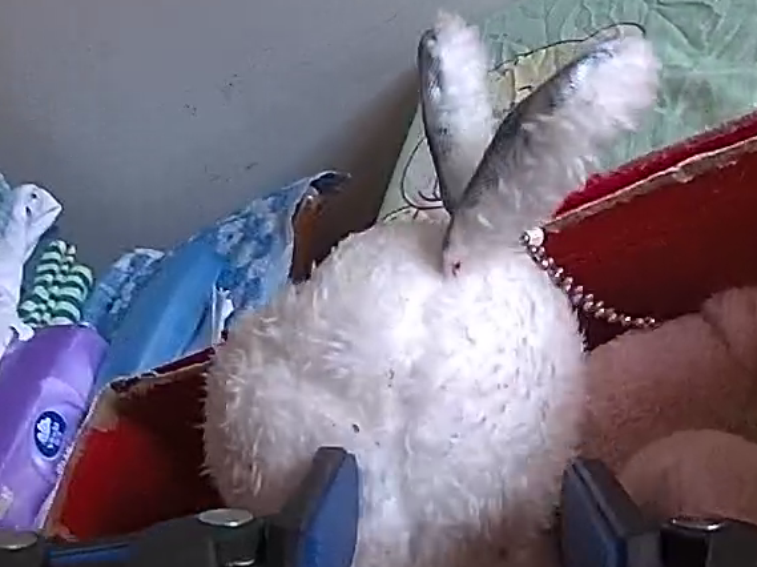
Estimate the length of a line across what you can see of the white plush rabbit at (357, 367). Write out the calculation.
Real size ≈ 6.3 cm
Opposite edges: (222, 343), (581, 408)
Apparent size = sqrt((581 - 222)^2 + (408 - 343)^2) = 365 px
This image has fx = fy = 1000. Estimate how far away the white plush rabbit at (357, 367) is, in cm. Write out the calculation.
Distance = focal length * real size / apparent size = 1000 * 6.3 / 365 = 17.3 cm
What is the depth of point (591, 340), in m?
0.22
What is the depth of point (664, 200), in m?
0.20
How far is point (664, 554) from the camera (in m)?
0.10
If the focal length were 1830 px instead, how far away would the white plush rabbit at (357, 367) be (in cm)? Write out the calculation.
Distance = focal length * real size / apparent size = 1830 * 6.3 / 365 = 31.6 cm
